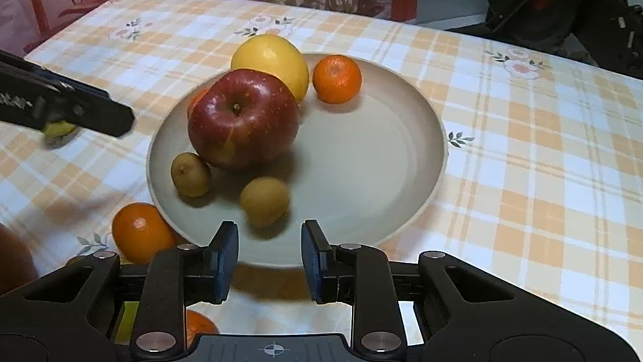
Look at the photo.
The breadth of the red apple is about 7 centimetres.
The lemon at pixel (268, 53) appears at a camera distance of 27 centimetres.
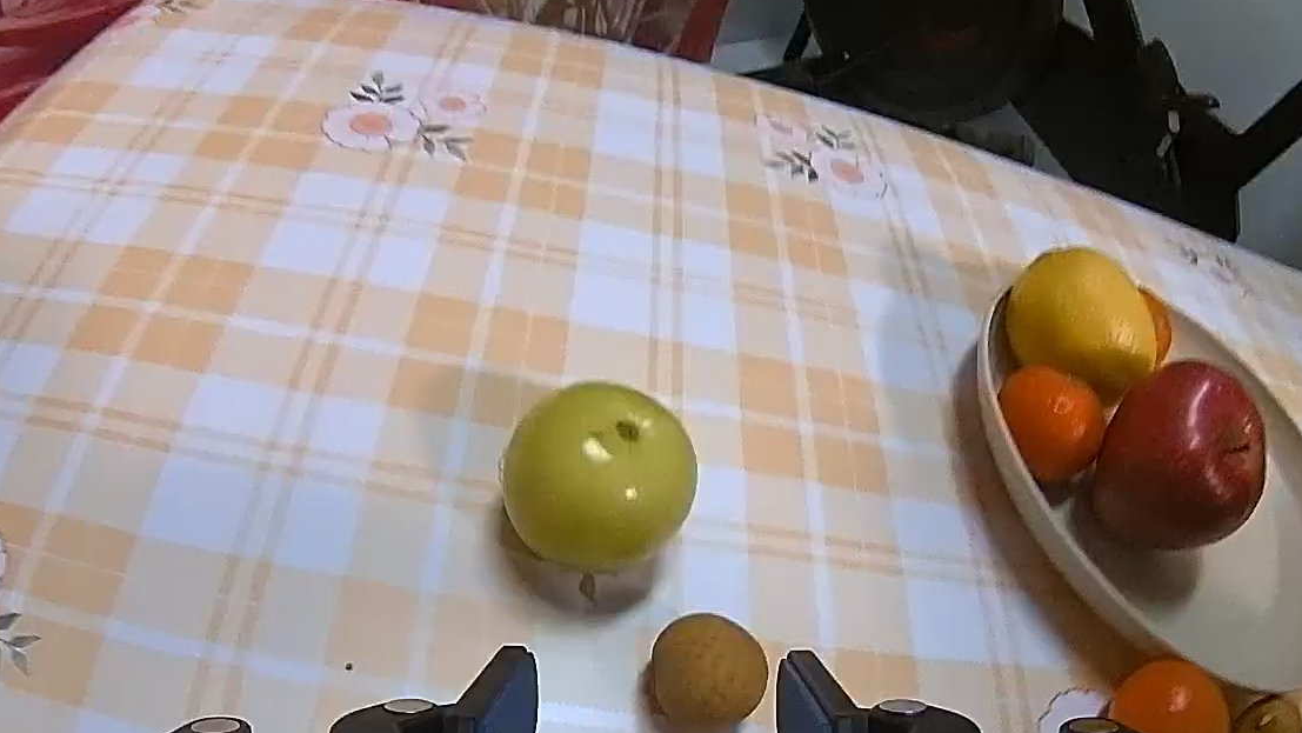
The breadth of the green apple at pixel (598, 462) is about 5 centimetres.
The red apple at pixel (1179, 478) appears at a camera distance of 24 centimetres.
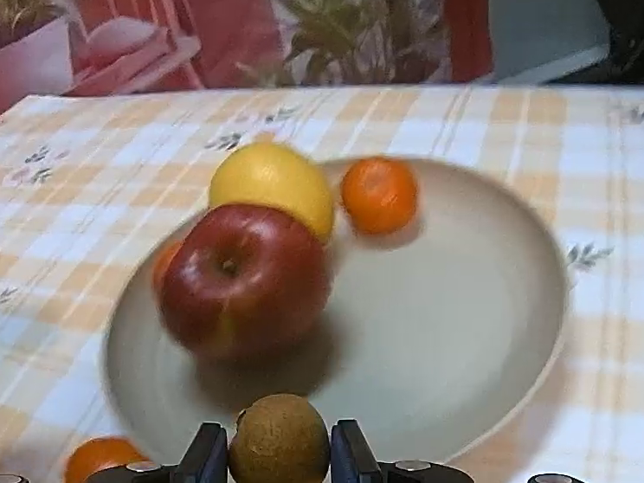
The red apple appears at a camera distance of 23 centimetres.
